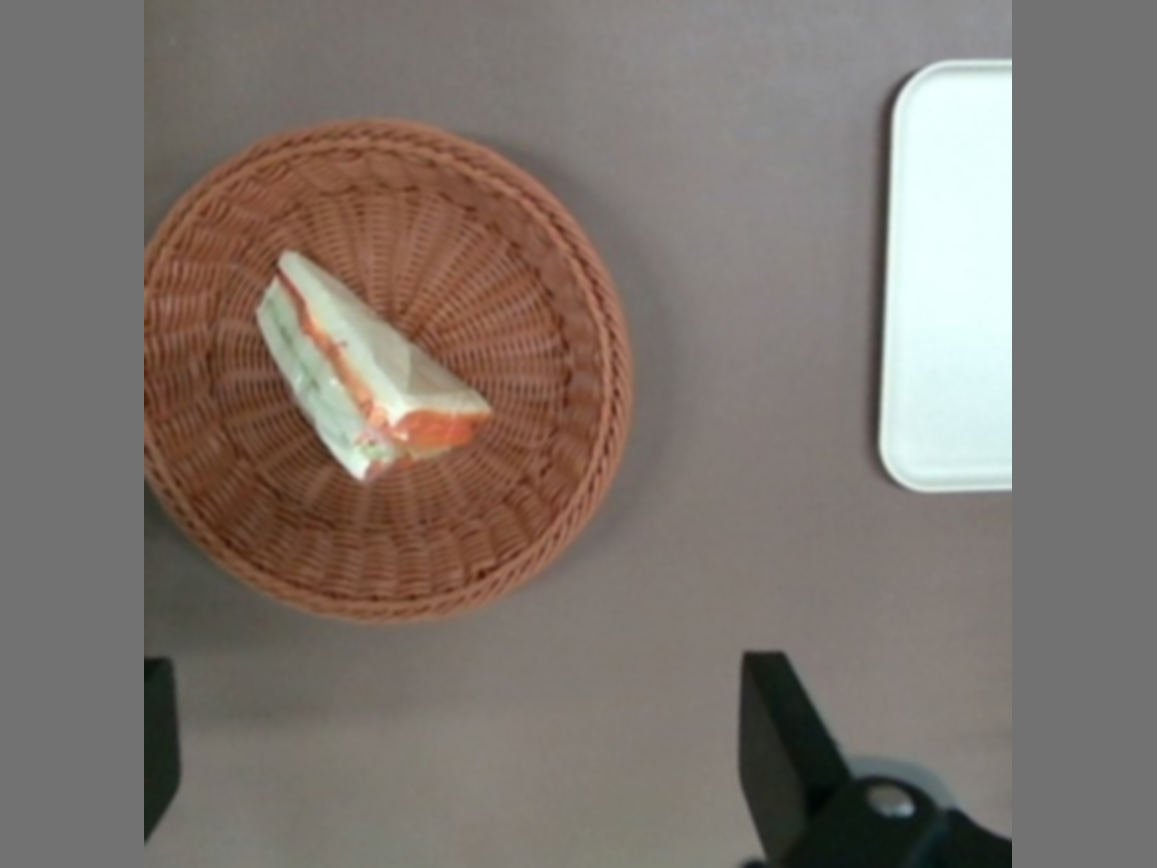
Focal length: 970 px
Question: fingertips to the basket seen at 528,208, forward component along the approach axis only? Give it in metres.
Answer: 0.385

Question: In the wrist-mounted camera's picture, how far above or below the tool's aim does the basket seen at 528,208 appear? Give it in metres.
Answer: 0.065 up

